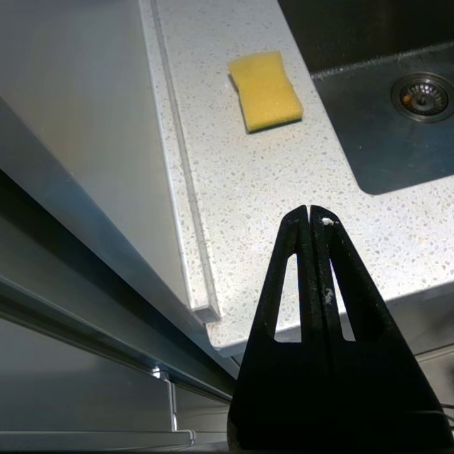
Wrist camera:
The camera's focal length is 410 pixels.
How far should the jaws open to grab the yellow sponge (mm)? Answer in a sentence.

The breadth of the yellow sponge is about 53 mm.

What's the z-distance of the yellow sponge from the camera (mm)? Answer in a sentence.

The camera depth at the yellow sponge is 418 mm.

